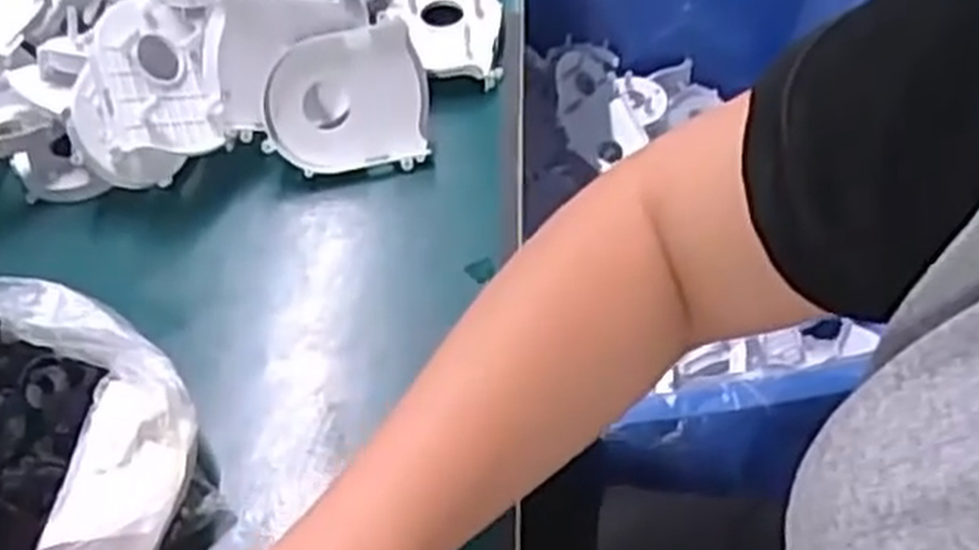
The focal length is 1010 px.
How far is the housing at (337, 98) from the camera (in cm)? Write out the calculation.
Endpoints: (264, 98), (427, 98)
True span ≈ 8.3 cm
Span in pixels = 427 − 264 = 163 px
Distance from the camera = focal length × true span ÷ span in pixels = 1010 × 8.3 ÷ 163 = 51.4 cm
